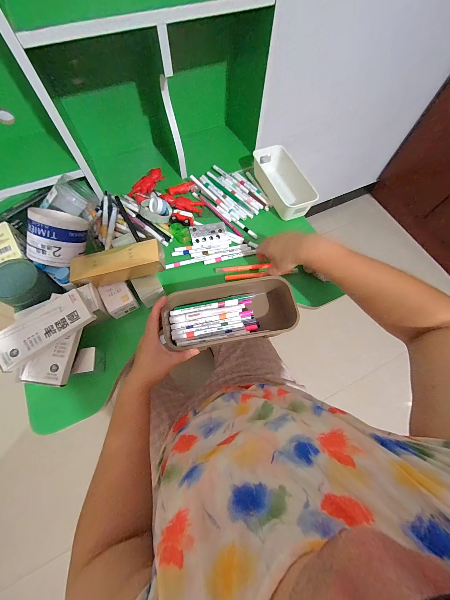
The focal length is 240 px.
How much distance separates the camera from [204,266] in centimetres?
54.0

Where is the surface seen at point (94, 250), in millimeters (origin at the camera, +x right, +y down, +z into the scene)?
(-298, -113, 535)

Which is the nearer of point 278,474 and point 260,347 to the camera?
point 278,474

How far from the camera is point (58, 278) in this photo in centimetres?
45.5

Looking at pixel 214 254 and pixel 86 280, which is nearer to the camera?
pixel 86 280

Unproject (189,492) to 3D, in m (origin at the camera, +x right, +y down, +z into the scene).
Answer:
(-0.041, 0.224, 0.274)

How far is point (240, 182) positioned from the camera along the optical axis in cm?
62.6

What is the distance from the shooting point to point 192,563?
0.208 meters

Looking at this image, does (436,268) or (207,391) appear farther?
(436,268)

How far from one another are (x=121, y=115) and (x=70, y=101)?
0.114 metres

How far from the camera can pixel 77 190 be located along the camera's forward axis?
53.4 centimetres

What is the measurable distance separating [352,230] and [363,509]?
4.892ft

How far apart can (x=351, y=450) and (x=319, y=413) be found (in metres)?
0.070

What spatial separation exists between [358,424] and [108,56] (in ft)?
2.861

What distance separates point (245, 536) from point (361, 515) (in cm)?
10.5

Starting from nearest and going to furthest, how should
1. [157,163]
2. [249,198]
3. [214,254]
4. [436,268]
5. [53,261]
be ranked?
[53,261], [214,254], [249,198], [157,163], [436,268]

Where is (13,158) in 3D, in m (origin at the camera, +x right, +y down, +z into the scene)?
(-0.521, -0.348, 0.580)

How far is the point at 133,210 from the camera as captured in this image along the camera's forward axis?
561 millimetres

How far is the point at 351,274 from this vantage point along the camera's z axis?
0.366 metres

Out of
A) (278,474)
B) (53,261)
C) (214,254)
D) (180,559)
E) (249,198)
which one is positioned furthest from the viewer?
(249,198)

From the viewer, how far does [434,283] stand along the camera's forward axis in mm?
1322

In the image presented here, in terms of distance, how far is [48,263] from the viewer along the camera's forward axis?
444mm

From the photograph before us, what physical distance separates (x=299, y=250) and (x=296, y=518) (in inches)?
13.51
